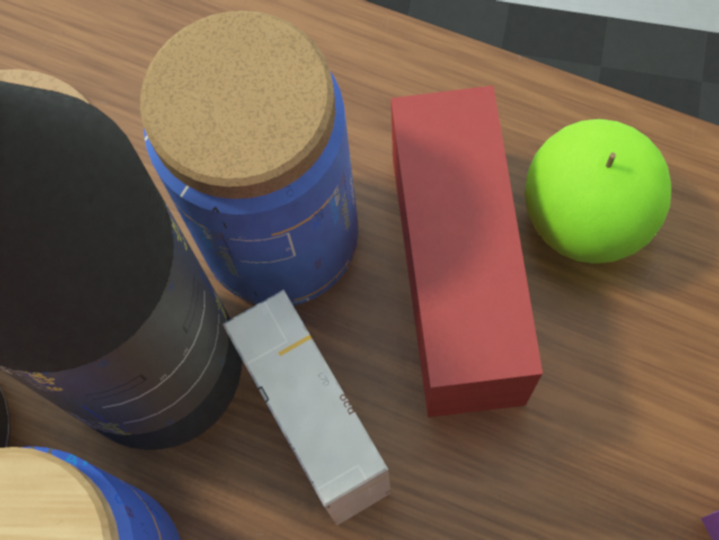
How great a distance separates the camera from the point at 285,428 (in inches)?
15.69

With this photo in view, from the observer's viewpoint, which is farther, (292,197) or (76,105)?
(292,197)

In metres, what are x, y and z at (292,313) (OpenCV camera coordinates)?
(-0.025, 0.016, 0.412)

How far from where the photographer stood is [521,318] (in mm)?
421

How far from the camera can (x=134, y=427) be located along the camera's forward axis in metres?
0.424

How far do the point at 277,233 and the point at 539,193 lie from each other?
12.1 cm

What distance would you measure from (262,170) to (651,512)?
22.4cm

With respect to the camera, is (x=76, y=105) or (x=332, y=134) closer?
(x=76, y=105)

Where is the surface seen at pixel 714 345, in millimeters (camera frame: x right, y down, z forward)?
(154, 32, 478)

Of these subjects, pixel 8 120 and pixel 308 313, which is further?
pixel 308 313

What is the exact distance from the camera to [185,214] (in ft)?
1.322

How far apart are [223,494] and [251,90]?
18.4 centimetres

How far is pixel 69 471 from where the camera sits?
0.357m

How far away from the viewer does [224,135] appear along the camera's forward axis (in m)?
0.364

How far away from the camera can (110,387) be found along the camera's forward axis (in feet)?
1.186

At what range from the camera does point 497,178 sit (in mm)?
439

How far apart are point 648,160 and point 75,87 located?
269mm

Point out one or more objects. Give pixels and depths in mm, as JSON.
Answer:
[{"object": "block", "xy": [463, 253], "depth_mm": 430}, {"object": "box", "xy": [310, 407], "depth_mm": 401}]
